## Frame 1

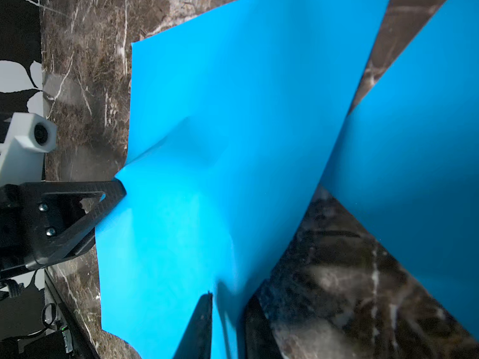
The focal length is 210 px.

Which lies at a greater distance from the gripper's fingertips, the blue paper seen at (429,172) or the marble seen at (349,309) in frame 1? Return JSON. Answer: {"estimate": "blue paper"}
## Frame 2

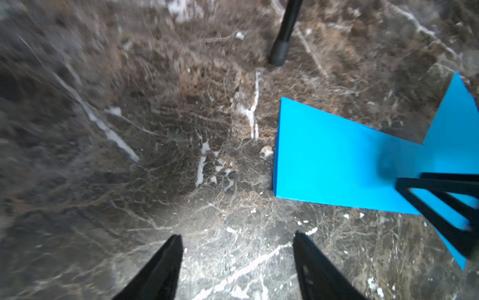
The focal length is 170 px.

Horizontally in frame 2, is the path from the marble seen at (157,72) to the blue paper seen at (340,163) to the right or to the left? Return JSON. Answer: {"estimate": "right"}
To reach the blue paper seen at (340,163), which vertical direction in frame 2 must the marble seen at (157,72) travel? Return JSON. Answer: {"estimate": "down"}
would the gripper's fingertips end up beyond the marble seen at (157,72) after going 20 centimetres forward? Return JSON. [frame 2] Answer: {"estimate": true}
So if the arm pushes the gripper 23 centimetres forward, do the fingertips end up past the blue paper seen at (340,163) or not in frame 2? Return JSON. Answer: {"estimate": true}
